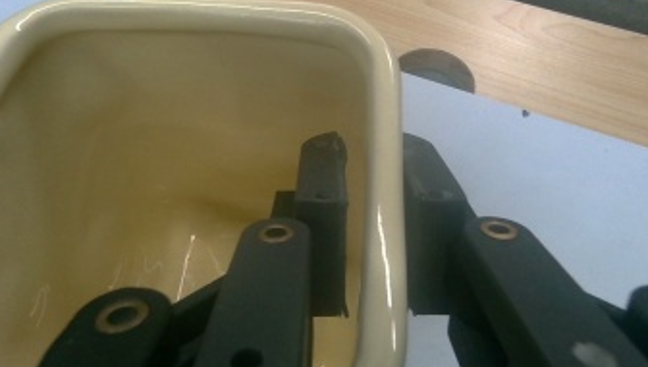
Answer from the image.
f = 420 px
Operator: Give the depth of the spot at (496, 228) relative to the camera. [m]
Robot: 0.074 metres
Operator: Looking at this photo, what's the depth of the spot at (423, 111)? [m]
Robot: 0.206 metres
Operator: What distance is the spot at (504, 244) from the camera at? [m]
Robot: 0.069 metres
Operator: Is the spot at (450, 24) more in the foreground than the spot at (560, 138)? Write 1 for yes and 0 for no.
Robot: 0
